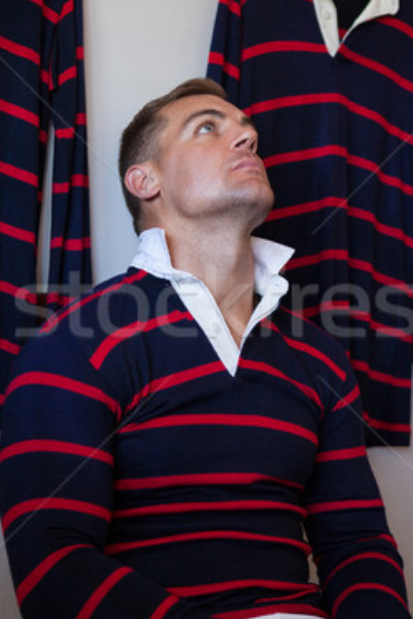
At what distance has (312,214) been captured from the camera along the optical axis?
186 cm

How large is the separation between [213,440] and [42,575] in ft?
1.05

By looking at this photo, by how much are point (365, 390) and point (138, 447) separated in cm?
88

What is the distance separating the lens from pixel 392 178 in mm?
2007

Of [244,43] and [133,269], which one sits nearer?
[133,269]

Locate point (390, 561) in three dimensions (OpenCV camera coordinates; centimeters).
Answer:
(29, 39, 124)

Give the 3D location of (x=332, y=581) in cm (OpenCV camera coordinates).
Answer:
(20, 42, 125)

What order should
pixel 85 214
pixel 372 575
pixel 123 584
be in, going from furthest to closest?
pixel 85 214 → pixel 372 575 → pixel 123 584

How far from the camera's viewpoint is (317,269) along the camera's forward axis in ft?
6.13

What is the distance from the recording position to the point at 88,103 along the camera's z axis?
181 centimetres

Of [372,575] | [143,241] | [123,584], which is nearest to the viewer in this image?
[123,584]

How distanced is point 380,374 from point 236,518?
854 mm

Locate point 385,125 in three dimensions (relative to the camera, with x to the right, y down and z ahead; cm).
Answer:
(45, -46, 199)

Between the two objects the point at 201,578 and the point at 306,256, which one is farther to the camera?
the point at 306,256

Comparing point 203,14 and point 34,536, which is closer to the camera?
point 34,536

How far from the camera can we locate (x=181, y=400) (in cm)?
122

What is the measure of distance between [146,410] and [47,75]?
2.78ft

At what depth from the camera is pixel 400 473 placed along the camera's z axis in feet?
6.80

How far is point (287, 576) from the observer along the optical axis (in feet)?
3.98

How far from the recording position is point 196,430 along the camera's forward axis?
1218mm

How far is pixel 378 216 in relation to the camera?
2000 mm

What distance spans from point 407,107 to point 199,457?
1.22 m

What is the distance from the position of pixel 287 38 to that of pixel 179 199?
2.20 feet
